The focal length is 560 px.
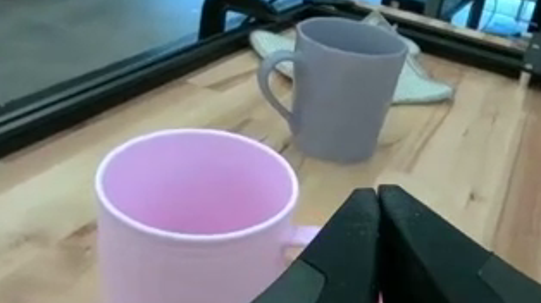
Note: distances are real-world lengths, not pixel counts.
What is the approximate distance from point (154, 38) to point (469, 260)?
2.917 m

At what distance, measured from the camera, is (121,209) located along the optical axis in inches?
10.14

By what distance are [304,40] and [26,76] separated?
7.148ft

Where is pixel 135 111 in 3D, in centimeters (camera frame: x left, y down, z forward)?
(11.4, -3.5, 48.9)

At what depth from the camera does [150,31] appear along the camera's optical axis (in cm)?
295.5

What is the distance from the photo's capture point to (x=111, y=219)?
22.3 cm

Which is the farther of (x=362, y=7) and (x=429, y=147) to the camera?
(x=362, y=7)

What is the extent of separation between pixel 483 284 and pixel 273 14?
2.177 ft

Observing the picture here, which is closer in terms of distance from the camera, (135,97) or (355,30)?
(355,30)

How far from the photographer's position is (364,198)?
3.87 inches

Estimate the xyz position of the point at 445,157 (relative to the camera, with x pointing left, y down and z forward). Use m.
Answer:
(-0.155, 0.005, 0.484)

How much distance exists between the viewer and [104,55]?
261.7cm

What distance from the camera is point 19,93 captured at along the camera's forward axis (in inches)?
87.04

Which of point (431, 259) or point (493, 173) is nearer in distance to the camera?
point (431, 259)

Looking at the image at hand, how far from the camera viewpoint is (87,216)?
0.361 meters

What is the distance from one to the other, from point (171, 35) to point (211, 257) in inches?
111.94

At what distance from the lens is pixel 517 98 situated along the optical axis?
626 millimetres

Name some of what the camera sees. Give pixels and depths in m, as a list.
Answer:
- pink mug (197,212): 0.291 m
